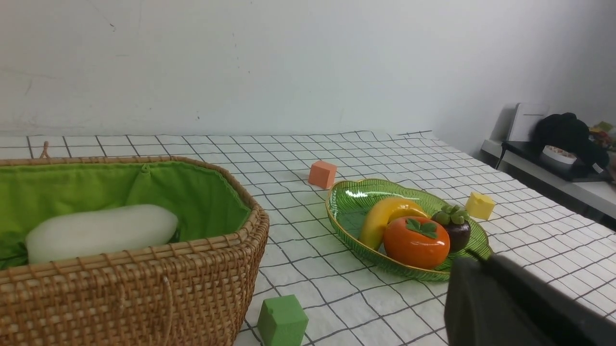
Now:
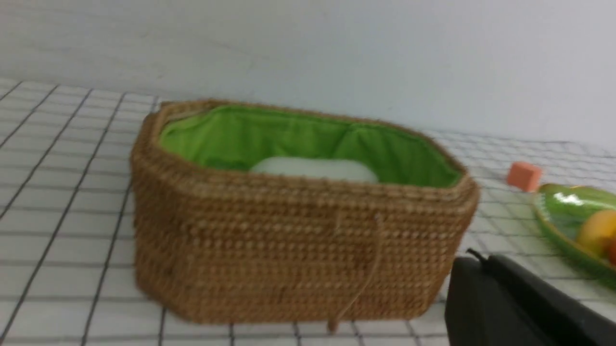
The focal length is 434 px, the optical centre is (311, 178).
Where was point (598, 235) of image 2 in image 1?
[378, 224]
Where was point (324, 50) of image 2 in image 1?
[115, 65]
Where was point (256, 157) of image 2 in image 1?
[34, 219]
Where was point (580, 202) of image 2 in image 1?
[365, 194]
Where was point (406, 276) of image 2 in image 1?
[207, 321]
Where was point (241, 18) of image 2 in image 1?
[5, 36]
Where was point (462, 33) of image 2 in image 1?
[256, 43]
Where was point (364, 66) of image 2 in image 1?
[163, 79]
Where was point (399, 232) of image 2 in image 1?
[192, 288]
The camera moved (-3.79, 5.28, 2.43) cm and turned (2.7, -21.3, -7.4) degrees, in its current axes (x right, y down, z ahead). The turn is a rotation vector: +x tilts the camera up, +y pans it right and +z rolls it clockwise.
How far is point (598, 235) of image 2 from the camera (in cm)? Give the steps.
In image 1: (378, 224)
Lens distortion: small
Corrected for the turn = (378, 224) rotated by (-2.7, 21.3, 7.4) degrees = (554, 274)
Disparity in x = 554 - 598 = -44 px
Pixels from centre = 554 - 311 = 243 px
Depth = (focal length × move right - pixels from centre × move ahead) / disparity = (434 × (-3.79) - 243 × 2.43) / (-44) = (-1644.86 - 590.49) / (-44) = -2235.35 / (-44) = 50.8 cm
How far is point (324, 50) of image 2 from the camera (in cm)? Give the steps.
In image 1: (115, 65)
Lens distortion: small
Corrected for the turn = (115, 65) rotated by (-2.7, 21.3, 7.4) degrees = (302, 83)
Disparity in y = 83 - 50 = 33 px
Pixels from centre = 83 - 178 = -95 px
Depth = (focal length × move down - pixels from centre × move ahead) / disparity = (434 × 5.28 - (-95) × 2.43) / 33 = (2291.52 - (-230.85)) / 33 = 2522.37 / 33 = 76.4 cm
